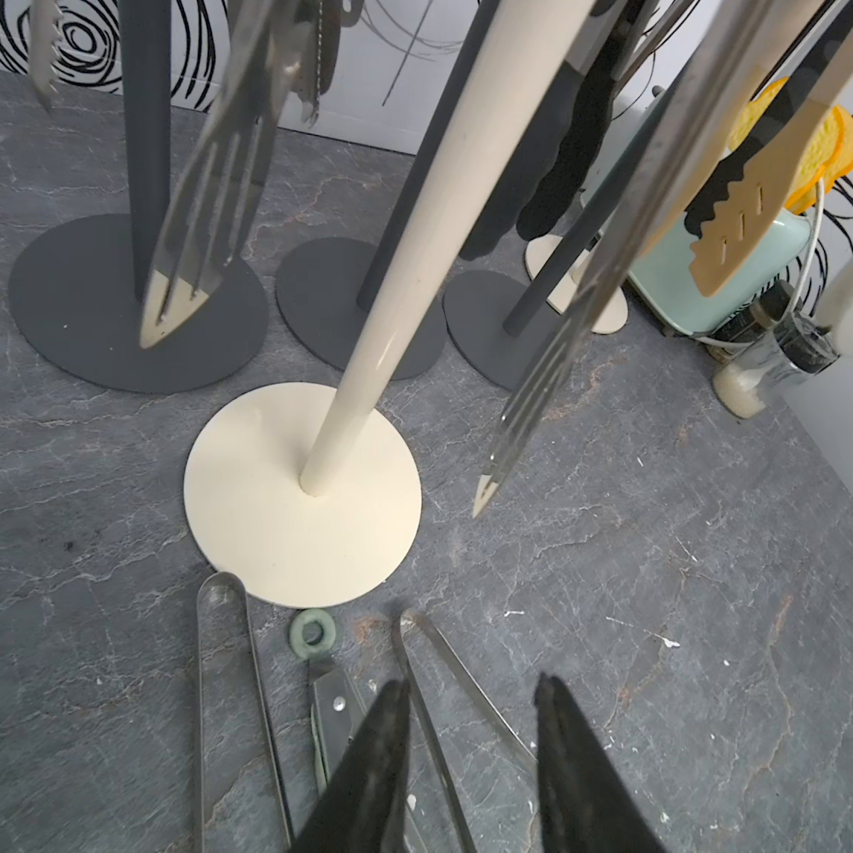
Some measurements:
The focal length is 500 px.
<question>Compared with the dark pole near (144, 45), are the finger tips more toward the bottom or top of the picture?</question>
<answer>bottom</answer>
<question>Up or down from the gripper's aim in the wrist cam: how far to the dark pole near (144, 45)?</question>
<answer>up 122 millimetres</answer>
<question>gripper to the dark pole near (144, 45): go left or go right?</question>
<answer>left</answer>
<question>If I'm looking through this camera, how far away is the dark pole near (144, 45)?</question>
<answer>approximately 210 millimetres</answer>
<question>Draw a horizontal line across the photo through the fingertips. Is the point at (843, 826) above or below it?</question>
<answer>below</answer>
